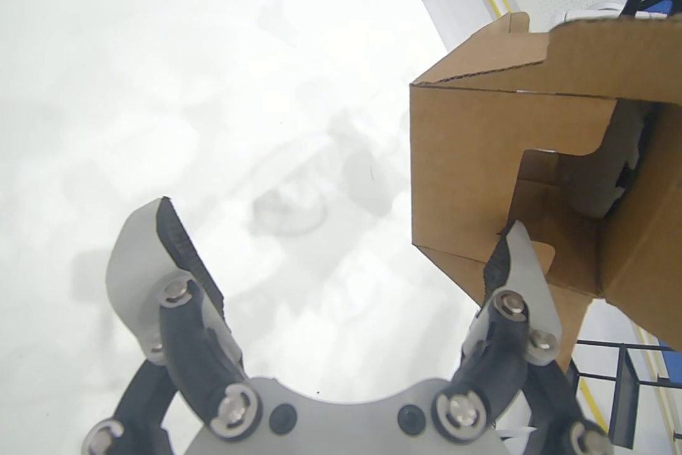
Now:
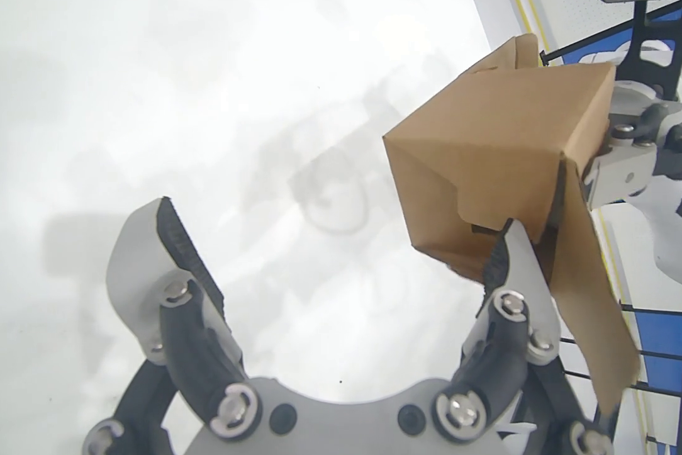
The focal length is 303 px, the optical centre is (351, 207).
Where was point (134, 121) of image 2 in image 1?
[125, 163]
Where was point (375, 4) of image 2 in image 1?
[339, 39]
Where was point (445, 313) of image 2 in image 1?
[428, 316]
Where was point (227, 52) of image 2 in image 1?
[203, 97]
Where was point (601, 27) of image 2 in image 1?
hidden
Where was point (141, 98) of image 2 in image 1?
[130, 144]
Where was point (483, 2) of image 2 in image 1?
[462, 15]
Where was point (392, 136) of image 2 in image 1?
moved
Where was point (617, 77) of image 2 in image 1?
hidden
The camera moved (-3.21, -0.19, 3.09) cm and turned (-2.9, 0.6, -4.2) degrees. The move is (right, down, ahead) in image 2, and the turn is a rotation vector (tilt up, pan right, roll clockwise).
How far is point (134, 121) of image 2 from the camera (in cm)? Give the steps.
In image 1: (125, 163)
Lens distortion: too large to triangulate
Depth by eye ≈ 19.1 cm
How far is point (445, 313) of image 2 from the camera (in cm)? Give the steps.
In image 1: (428, 316)
Lens distortion: small
Without the rotation = (428, 316) rotated by (2.9, -0.6, 4.2) degrees = (416, 304)
Shift in x = 416 − 445 = -29 px
Pixels from centre = 416 − 351 = 65 px
Depth = (focal length × move right − pixels from centre × move ahead) ÷ shift = (303 × (-3.21) − 65 × 3.09) ÷ (-29) = (-972.63 − 200.85) ÷ (-29) = -1173.48 ÷ (-29) = 40.5 cm
